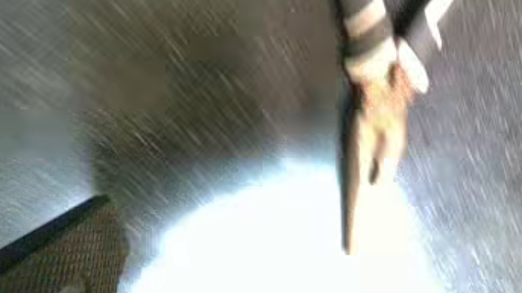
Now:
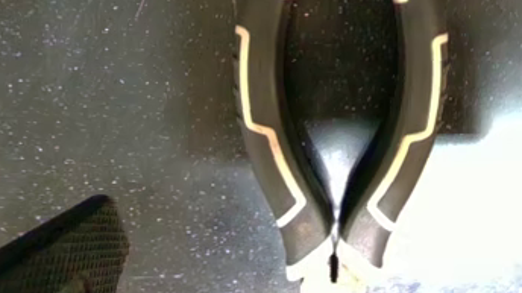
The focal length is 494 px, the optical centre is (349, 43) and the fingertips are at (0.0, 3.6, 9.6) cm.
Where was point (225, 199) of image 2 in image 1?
[302, 11]
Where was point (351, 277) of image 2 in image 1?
[402, 81]
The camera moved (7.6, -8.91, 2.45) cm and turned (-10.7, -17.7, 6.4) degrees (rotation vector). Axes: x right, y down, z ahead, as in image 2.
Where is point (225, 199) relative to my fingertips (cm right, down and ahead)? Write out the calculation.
In image 1: (302, 11)
Lens distortion: small
Corrected for the turn = (302, 11) rotated by (10.7, 17.7, -6.4) degrees = (449, -89)
Shift in y = -89 − 199 = -288 px
Pixels from centre = -89 − 43 = -132 px
Depth = (focal length × move down − pixels from centre × move ahead) ÷ shift = (494 × (-8.91) − (-132) × 2.45) ÷ (-288) = (-4401.54 − (-323.4)) ÷ (-288) = -4078.14 ÷ (-288) = 14.2 cm
Right of the camera = (x − centre x) × depth ÷ focal length = (225 − 349) × 14.2 ÷ 494 = -3.6 cm
Down from the camera = (y − centre y) × depth ÷ focal length = (199 − 43) × 14.2 ÷ 494 = 4.5 cm
Offset = (right, down, depth) − fingertips = (-3.6, 4.5, 14.2) − (0.0, 3.6, 9.6) = (-3.6, 0.9, 4.6) cm
Between the fingers? no
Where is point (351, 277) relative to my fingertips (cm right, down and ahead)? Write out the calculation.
In image 1: (402, 81)
Lens distortion: small
Corrected for the turn = (402, 81) rotated by (10.7, 17.7, -6.4) degrees = (567, -29)
Shift in y = -29 − 277 = -306 px
Pixels from centre = -29 − 43 = -72 px
Depth = (focal length × move down − pixels from centre × move ahead) ÷ shift = (494 × (-8.91) − (-72) × 2.45) ÷ (-306) = (-4401.54 − (-176.4)) ÷ (-306) = -4225.14 ÷ (-306) = 13.8 cm
Right of the camera = (x − centre x) × depth ÷ focal length = (351 − 349) × 13.8 ÷ 494 = 0.1 cm
Down from the camera = (y − centre y) × depth ÷ focal length = (277 − 43) × 13.8 ÷ 494 = 6.5 cm
Offset = (right, down, depth) − fingertips = (0.1, 6.5, 13.8) − (0.0, 3.6, 9.6) = (0.1, 2.9, 4.2) cm
Between the fingers? no
